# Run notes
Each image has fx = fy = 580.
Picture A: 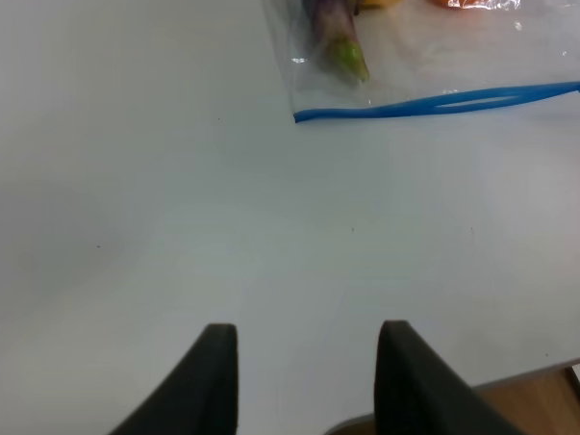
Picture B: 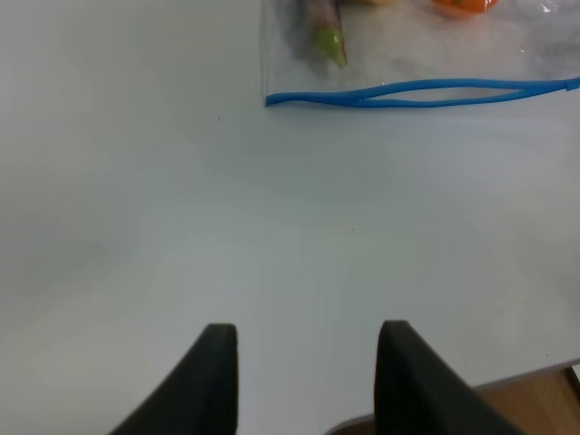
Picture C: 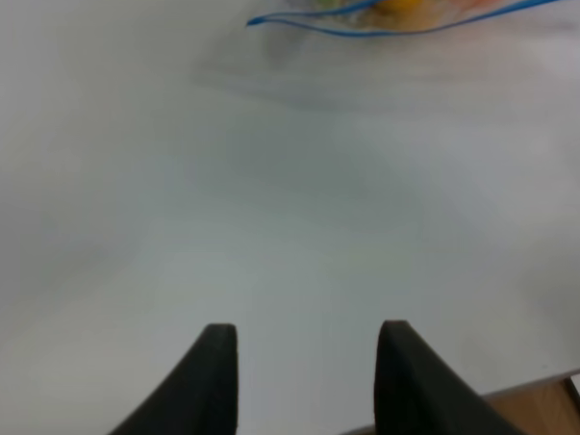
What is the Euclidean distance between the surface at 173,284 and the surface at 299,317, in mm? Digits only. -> 82
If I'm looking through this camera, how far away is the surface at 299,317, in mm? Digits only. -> 371
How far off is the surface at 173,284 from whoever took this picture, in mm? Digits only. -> 371
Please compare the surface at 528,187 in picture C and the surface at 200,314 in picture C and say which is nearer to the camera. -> surface at 200,314 in picture C
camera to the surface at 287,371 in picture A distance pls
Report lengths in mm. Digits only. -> 334
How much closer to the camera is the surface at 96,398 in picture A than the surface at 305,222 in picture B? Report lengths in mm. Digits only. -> 80
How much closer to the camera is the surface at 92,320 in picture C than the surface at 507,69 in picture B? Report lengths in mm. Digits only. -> 144
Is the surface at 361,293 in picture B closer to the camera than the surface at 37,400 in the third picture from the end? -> No
